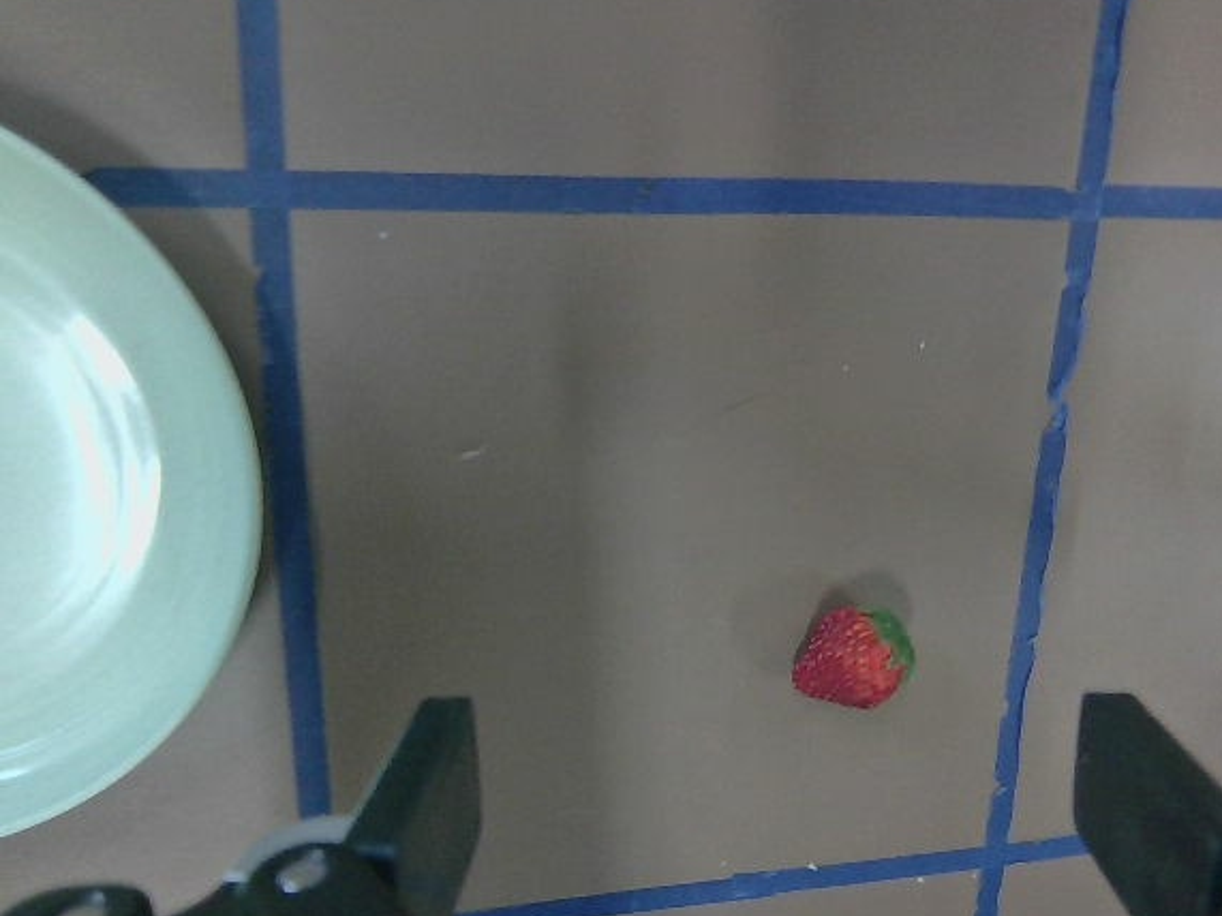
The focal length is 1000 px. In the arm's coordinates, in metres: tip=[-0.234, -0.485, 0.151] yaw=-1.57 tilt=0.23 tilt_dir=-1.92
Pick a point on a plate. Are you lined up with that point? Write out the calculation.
Plate: at (131, 471)
Spot straight below the gripper: (639, 468)
Offset right in the image ≈ -0.137 m
Offset up in the image ≈ 0.012 m
Image right, in the arm's axes = (cos(yaw), sin(yaw)) = (cos(-1.57), sin(-1.57)) = (0.001, -1.000)
Image up, in the arm's axes = (-sin(yaw), cos(yaw)) = (1.000, 0.001)
Move = offset right * image right + offset up * image up = -0.137 * (0.001, -1.000) + 0.012 * (1.000, 0.001) = (0.012, 0.137) m
Target = tip + move = (-0.234, -0.485) + (0.012, 0.137) = (-0.222, -0.348) m
Length of the move = sqrt(0.012^2 + 0.137^2) = 0.138 m
Lined up (within 0.02 m)? 0.138 >= 0.02, so no
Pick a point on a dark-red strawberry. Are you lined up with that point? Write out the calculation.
Dark-red strawberry: at (852, 662)
Spot straight below the gripper: (639, 468)
Offset right in the image ≈ 0.060 m
Offset up in the image ≈ -0.060 m
Image right, in the arm's axes = (cos(yaw), sin(yaw)) = (cos(-1.57), sin(-1.57)) = (0.001, -1.000)
Image up, in the arm's axes = (-sin(yaw), cos(yaw)) = (1.000, 0.001)
Move = offset right * image right + offset up * image up = 0.060 * (0.001, -1.000) + (-0.060) * (1.000, 0.001) = (-0.060, -0.060) m
Target = tip + move = (-0.234, -0.485) + (-0.060, -0.060) = (-0.294, -0.545) m
Length of the move = sqrt((-0.060)^2 + (-0.060)^2) = 0.085 m
Lined up (within 0.02 m)? 0.085 >= 0.02, so no
